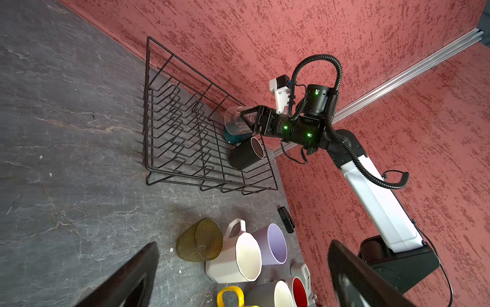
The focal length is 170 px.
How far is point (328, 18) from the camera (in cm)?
54.2
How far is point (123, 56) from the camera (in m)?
0.478
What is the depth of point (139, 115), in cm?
43.8
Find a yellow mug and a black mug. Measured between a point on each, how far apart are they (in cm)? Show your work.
Yellow mug: pixel (232, 288), depth ≈ 34.8 cm
Black mug: pixel (247, 152), depth ≈ 59.1 cm
Difference across the image ≈ 25.8 cm
Depth difference = 59.1 - 34.8 = 24.3 cm
Distance = √(difference across the image² + depth difference²) = √(25.8² + 24.3²) = 35.4 cm
